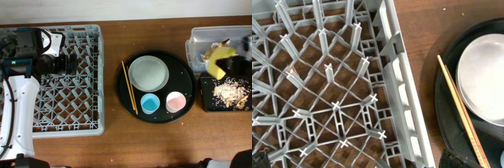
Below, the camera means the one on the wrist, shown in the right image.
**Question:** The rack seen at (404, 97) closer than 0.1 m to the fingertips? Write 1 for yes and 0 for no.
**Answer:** 0

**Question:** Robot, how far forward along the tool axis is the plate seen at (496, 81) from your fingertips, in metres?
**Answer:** 0.269

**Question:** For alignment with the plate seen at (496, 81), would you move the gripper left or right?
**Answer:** right

